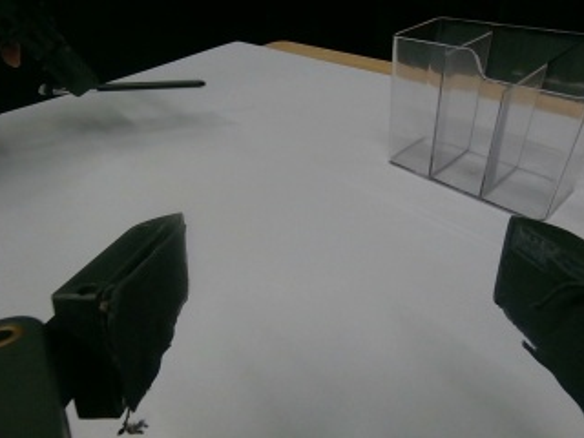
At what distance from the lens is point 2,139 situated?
44.7 cm

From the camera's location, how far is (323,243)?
0.26 metres

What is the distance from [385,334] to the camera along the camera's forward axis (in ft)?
0.66

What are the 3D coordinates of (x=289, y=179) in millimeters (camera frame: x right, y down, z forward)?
(-2, -32, 324)

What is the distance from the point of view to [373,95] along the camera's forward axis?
447mm

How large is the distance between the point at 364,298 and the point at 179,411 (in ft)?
0.36

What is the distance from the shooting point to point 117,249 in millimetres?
76

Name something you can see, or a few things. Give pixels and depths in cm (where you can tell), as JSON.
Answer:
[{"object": "brush", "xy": [148, 84], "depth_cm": 46.9}, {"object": "clear compartmented box", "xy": [508, 110]}]

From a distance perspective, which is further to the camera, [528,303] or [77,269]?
[77,269]

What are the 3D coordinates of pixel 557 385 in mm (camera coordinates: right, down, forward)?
(118, 74, 171)

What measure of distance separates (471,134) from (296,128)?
182mm

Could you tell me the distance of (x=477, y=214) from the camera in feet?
0.88

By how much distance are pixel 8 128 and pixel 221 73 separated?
0.27 m

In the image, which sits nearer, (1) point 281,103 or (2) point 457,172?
(2) point 457,172

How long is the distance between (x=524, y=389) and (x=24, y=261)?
12.17 inches

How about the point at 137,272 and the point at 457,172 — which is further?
the point at 457,172

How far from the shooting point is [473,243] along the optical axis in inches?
9.67

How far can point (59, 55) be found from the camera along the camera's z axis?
357 millimetres
